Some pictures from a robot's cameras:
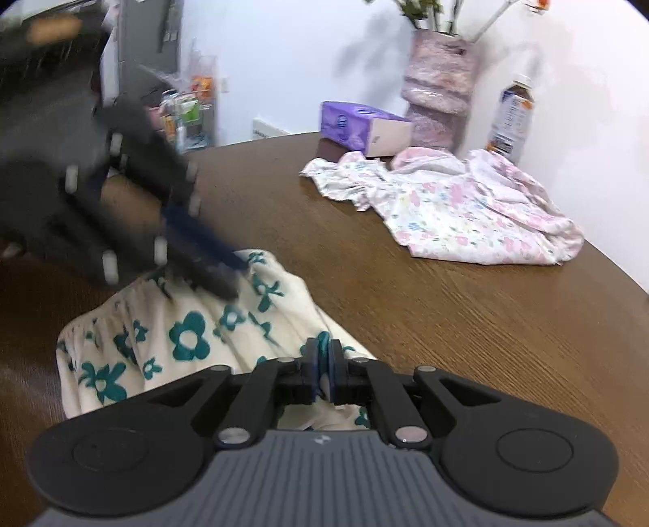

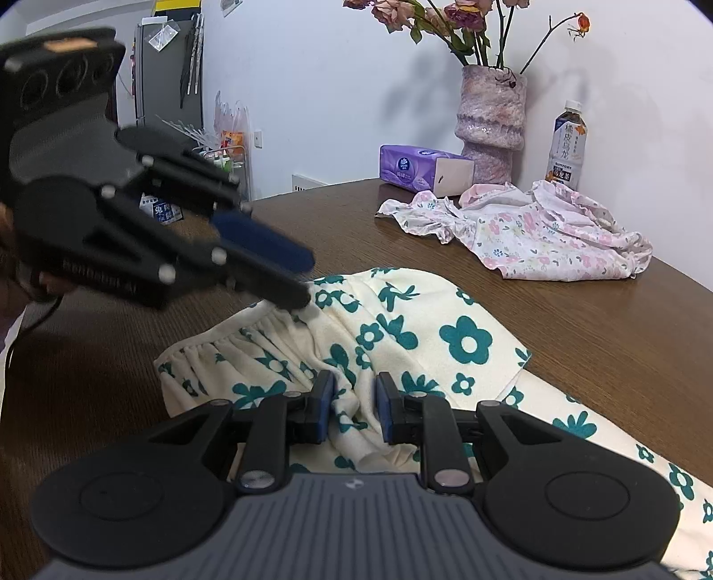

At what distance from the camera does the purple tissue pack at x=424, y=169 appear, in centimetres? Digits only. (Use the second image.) 47.7
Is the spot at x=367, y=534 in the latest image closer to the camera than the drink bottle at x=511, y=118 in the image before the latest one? Yes.
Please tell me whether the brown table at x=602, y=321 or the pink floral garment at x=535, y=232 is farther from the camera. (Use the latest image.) pink floral garment
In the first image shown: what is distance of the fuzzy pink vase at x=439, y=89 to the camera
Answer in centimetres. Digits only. 41.8
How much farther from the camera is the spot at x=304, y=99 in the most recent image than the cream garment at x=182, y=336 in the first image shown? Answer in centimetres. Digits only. 94.5
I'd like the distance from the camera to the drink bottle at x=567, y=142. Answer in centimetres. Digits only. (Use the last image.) 41.9
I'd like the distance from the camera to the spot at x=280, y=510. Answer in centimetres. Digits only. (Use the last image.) 4.6
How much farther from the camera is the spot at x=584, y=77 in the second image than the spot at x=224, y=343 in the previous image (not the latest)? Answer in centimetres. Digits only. 24.2
